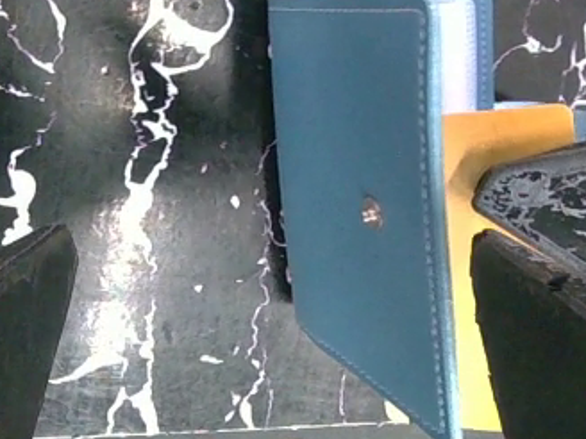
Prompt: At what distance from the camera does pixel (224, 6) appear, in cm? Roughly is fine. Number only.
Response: 20

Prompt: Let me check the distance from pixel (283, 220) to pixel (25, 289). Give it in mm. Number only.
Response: 115

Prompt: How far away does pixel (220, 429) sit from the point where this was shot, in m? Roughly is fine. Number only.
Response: 0.24

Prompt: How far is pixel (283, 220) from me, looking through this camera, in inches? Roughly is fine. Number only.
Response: 9

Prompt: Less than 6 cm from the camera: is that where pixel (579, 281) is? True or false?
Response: false

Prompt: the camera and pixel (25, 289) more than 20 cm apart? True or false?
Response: false

